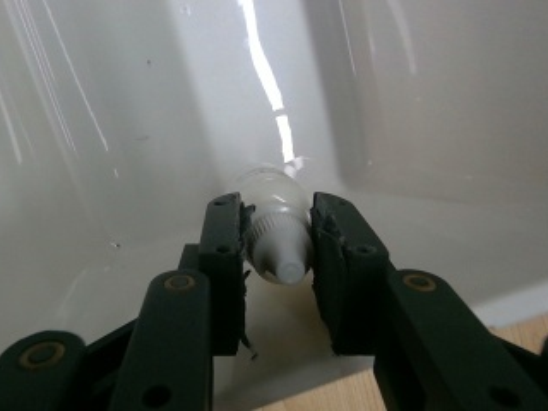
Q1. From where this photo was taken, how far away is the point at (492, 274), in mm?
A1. Around 100 millimetres

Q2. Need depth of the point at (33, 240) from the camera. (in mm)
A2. Around 169 millimetres

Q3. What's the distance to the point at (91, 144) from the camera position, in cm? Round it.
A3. Around 17 centimetres

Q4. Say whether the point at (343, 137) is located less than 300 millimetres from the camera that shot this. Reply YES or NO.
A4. YES

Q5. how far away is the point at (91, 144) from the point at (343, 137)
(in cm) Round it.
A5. Around 13 centimetres

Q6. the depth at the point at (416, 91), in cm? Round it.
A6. Around 18 centimetres

